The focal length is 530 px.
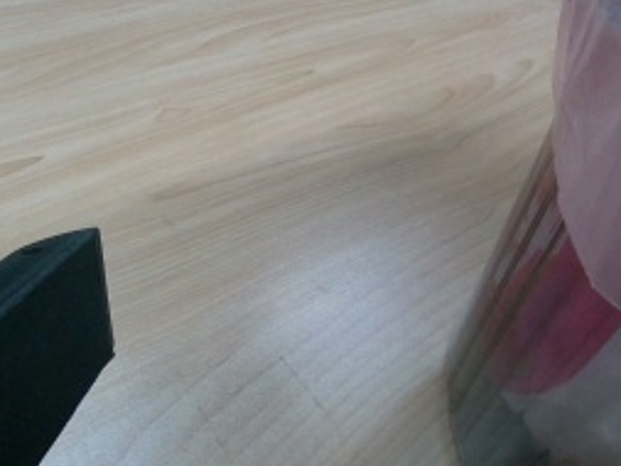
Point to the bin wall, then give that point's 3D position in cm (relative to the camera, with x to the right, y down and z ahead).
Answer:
(504, 344), at (6.2, 3.6, 16.9)

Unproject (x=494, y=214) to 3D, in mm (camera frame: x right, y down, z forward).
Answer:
(98, -10, 281)

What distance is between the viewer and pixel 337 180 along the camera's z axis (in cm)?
28.4

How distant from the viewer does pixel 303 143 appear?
0.992 feet

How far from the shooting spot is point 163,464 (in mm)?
177

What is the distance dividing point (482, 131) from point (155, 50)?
0.217 m

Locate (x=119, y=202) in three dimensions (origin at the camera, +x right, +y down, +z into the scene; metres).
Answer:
(-0.091, -0.015, 0.255)

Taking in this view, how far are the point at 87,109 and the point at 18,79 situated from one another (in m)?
0.049

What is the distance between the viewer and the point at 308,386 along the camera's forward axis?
203 millimetres

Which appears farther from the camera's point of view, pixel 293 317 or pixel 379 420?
pixel 293 317

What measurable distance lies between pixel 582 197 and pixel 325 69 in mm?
287

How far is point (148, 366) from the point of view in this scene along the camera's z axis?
0.657ft

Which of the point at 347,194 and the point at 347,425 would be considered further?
the point at 347,194

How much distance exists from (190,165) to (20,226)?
3.31 inches

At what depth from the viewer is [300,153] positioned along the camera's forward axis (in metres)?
0.297

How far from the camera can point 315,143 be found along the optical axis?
304mm

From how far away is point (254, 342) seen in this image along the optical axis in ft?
0.698

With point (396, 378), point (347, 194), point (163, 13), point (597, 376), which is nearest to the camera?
point (597, 376)
